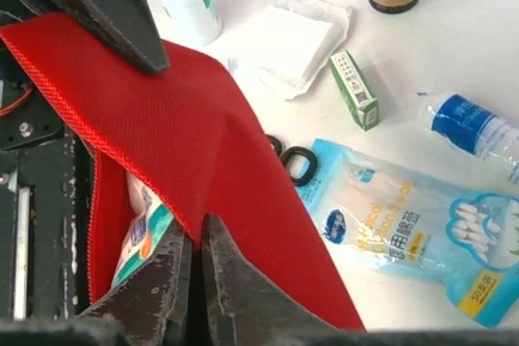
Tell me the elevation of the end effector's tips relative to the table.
about 244mm

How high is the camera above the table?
about 378mm

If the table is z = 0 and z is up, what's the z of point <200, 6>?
about 45mm

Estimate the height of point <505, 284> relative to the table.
about 18mm

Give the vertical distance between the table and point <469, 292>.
about 19mm

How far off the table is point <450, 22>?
about 0mm

